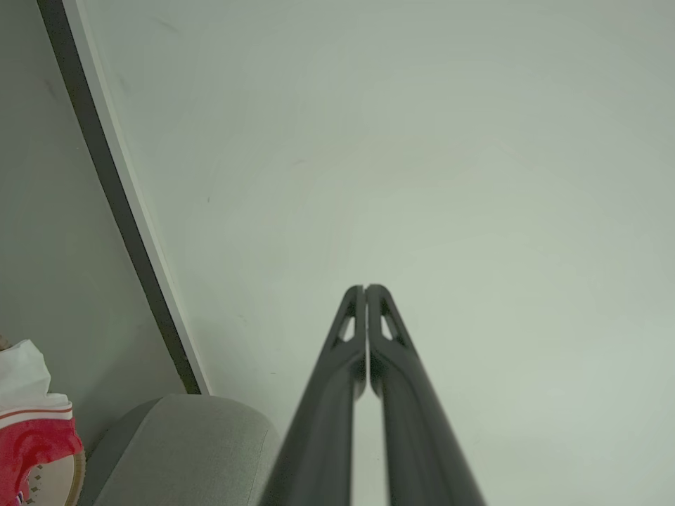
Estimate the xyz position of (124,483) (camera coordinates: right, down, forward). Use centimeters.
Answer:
(-33.0, 35.8, 52.2)

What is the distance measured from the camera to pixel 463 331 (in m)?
0.79

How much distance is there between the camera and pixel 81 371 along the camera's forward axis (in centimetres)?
62.3

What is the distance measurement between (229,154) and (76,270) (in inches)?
13.26

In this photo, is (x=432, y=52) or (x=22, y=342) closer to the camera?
(x=22, y=342)

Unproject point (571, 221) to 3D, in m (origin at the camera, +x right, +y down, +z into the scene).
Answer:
(0.448, -0.062, 0.630)

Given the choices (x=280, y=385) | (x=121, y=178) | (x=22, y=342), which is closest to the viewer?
(x=22, y=342)

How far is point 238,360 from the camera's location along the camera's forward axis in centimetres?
90.1

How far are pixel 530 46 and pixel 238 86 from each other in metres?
0.46

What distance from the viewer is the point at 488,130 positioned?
1.857ft

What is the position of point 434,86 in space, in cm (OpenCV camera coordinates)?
(15.4, -26.4, 54.3)

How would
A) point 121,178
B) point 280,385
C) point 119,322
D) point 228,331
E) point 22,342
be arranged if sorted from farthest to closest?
point 280,385 > point 228,331 > point 119,322 > point 121,178 > point 22,342

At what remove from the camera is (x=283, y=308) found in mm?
800

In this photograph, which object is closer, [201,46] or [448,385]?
[201,46]

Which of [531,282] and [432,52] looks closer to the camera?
[432,52]

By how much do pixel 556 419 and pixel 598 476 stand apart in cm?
39.5

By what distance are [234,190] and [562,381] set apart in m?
0.92

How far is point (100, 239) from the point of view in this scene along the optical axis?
673mm

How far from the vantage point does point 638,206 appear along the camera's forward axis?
600 mm

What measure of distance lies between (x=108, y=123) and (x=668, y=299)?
3.829ft

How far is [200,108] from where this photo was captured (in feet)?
1.95

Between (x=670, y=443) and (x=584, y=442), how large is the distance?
27.2 cm

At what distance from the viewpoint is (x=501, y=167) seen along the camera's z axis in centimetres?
59.4
